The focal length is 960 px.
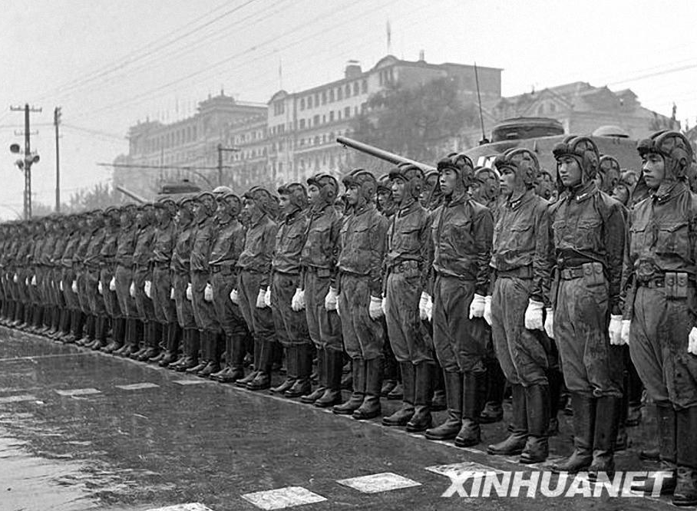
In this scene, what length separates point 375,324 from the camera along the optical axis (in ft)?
27.5

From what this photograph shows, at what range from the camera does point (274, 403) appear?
360 inches

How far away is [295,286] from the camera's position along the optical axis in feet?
31.3

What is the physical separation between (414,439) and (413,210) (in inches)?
75.1

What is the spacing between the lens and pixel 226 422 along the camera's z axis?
27.0 feet

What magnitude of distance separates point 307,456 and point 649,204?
293cm

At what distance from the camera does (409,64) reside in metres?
64.2

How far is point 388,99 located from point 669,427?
4692 cm

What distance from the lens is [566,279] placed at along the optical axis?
21.1 feet

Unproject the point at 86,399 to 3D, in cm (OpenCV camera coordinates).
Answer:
(-263, 144, 961)

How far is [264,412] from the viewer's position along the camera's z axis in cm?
870

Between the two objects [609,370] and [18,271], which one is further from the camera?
[18,271]

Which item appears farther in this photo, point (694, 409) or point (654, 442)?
point (654, 442)

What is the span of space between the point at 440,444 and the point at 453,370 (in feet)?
1.98

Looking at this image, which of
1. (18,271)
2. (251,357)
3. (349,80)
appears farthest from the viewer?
(349,80)

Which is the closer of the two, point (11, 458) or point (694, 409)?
point (694, 409)

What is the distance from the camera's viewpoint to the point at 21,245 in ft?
57.6

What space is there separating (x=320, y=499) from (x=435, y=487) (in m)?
0.74

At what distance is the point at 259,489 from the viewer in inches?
235

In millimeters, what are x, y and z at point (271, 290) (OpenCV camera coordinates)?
(-783, 355, 9739)

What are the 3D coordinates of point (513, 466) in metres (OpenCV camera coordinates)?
(1.12, 1.44, 6.54)

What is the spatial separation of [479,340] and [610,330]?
4.55 feet

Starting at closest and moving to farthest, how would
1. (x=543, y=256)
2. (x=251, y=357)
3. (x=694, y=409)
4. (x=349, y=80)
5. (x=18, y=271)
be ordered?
1. (x=694, y=409)
2. (x=543, y=256)
3. (x=251, y=357)
4. (x=18, y=271)
5. (x=349, y=80)
